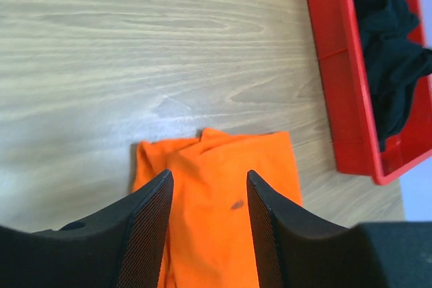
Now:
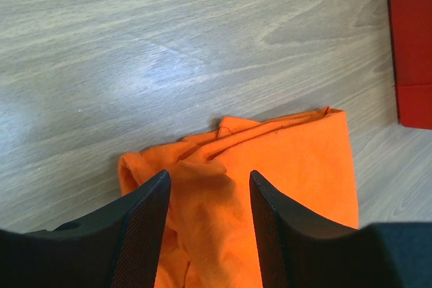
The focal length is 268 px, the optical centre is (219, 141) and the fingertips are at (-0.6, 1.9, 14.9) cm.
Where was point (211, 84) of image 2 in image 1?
[194, 122]
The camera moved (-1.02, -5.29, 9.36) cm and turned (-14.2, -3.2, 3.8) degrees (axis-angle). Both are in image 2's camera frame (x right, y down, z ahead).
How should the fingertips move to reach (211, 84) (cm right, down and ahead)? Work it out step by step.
Match in image 1: (194, 122)
Lens distortion: small
Without the rotation = (194, 122) rotated by (14.2, 3.2, -3.8) degrees = (205, 54)
Shift in y = 54 − 84 = -30 px
Pixels from centre = 54 − 141 = -87 px
Depth = (focal length × move down − pixels from centre × move ahead) / shift = (268 × (-5.29) − (-87) × 9.36) / (-30) = (-1417.72 − (-814.32)) / (-30) = -603.4 / (-30) = 20.1 cm
Right of the camera = (x − centre x) × depth / focal length = (211 − 219) × 20.1 / 268 = -0.6 cm
Down from the camera = (y − centre y) × depth / focal length = (84 − 141) × 20.1 / 268 = -4.3 cm
Offset = (right, down, depth) − fingertips = (-0.6, -4.3, 20.1) − (-0.6, 1.9, 14.9) = (0.0, -6.2, 5.2) cm
Between the fingers? no
